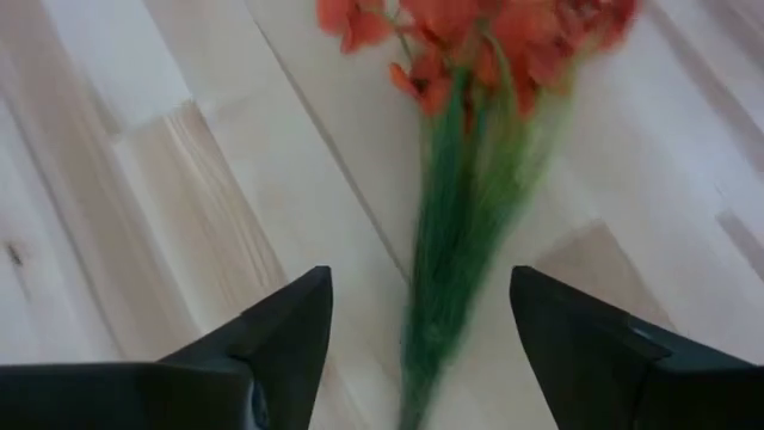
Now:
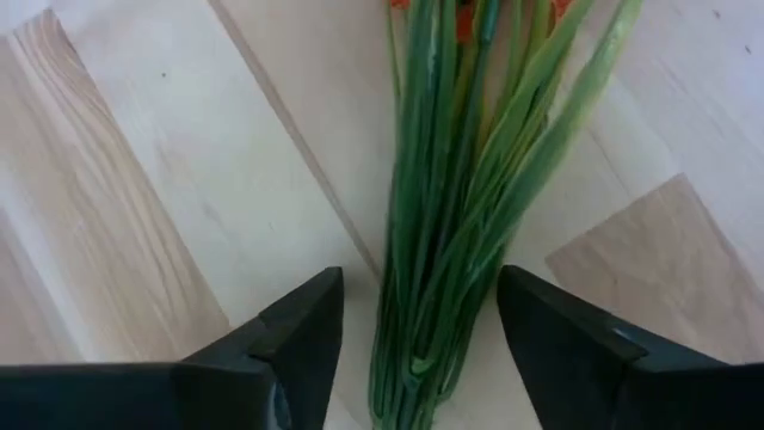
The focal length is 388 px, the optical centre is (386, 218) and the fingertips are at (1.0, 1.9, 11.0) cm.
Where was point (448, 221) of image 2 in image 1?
[459, 247]
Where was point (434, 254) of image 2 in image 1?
[450, 269]
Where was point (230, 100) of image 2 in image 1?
[307, 163]
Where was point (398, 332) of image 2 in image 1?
[421, 316]
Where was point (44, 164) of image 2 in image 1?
[182, 200]
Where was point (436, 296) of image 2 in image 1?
[449, 295]
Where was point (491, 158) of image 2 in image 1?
[484, 209]
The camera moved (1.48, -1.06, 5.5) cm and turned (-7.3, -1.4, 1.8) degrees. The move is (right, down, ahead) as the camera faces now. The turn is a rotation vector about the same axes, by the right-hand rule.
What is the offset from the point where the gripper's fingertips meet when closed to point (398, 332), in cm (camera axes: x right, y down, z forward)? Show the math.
In image 1: (421, 316)
Lens distortion: small
With the camera's turn undone = (421, 316) rotated by (7.3, 1.4, -1.8) degrees = (432, 264)
Shift in y = 264 - 332 = -68 px
Pixels from centre = 264 - 218 = 46 px
Depth = (focal length * move down - pixels from centre * move ahead) / shift = (388 * (-1.06) - 46 * 5.5) / (-68) = (-411.28 - 253) / (-68) = -664.28 / (-68) = 9.8 cm
Right of the camera = (x - centre x) * depth / focal length = (398 - 386) * 9.8 / 388 = 0.3 cm
Down from the camera = (y - centre y) * depth / focal length = (332 - 218) * 9.8 / 388 = 2.9 cm
From the fingertips = (right, down, depth) - fingertips = (0.3, 2.9, 9.8) - (1.0, 1.9, 11.0) = (-0.7, 1.0, -1.2) cm
If I closed now, would that point be between the fingertips? yes
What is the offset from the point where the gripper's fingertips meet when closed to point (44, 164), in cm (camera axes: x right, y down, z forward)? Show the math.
In image 1: (182, 200)
Lens distortion: small
With the camera's turn undone = (182, 200) rotated by (7.3, 1.4, -1.8) degrees = (190, 157)
Shift in x = 190 - 44 = 146 px
Pixels from centre = 190 - 386 = -196 px
Depth = (focal length * move right - pixels from centre * move ahead) / shift = (388 * 1.48 - (-196) * 5.5) / 146 = (574.24 - (-1078)) / 146 = 1652.24 / 146 = 11.3 cm
Right of the camera = (x - centre x) * depth / focal length = (44 - 386) * 11.3 / 388 = -10.0 cm
Down from the camera = (y - centre y) * depth / focal length = (164 - 218) * 11.3 / 388 = -1.6 cm
From the fingertips = (right, down, depth) - fingertips = (-10.0, -1.6, 11.3) - (1.0, 1.9, 11.0) = (-11.0, -3.5, 0.3) cm
If I closed now, would that point be between the fingertips? no
